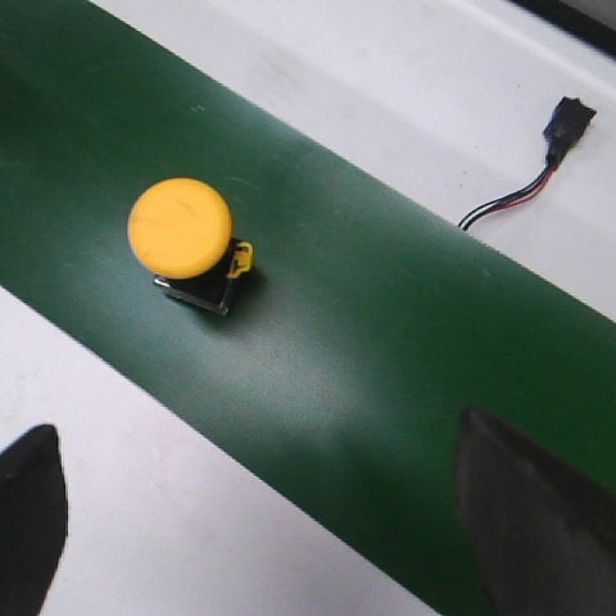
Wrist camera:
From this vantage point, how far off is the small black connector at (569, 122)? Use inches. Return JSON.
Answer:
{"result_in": 14.3}
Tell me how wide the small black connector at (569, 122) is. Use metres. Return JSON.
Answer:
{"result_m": 0.018}
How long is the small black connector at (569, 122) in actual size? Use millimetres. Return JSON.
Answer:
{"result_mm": 38}
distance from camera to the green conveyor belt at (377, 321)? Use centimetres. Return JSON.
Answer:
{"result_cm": 28.8}
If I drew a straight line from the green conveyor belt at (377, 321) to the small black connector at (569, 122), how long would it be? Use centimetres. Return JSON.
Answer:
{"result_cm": 18.1}
